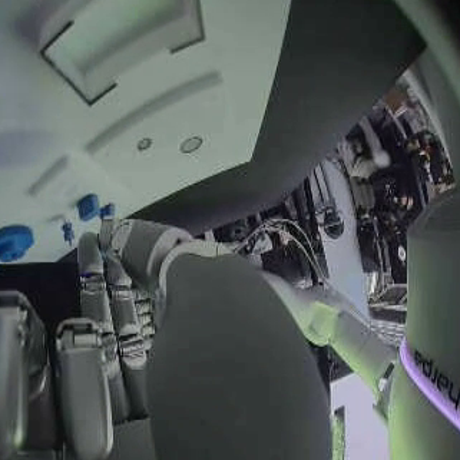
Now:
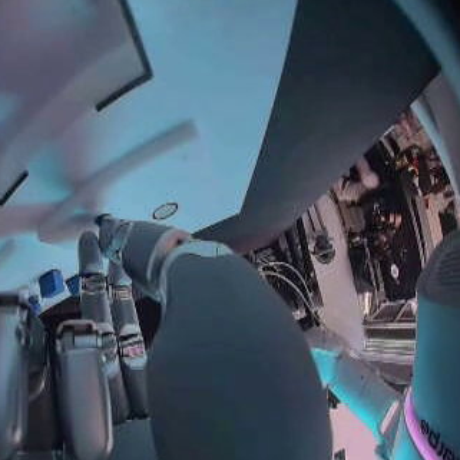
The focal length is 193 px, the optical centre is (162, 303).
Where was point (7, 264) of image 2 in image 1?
[55, 182]
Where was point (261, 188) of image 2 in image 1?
[269, 138]
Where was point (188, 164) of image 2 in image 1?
[213, 106]
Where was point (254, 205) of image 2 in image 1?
[263, 156]
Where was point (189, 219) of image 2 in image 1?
[210, 160]
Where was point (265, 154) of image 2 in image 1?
[272, 106]
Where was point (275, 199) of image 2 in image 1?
[282, 153]
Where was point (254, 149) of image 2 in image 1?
[263, 101]
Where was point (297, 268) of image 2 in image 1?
[302, 228]
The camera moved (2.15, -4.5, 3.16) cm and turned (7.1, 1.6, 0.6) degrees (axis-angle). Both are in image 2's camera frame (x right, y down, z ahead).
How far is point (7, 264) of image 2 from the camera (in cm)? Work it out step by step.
Same point in image 1: (55, 182)
Lens distortion: too large to triangulate
Depth by eye ≈ 12.7 cm
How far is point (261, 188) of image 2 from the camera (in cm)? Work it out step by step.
Same point in image 1: (269, 138)
Lens distortion: too large to triangulate
Depth by eye ≈ 18.6 cm
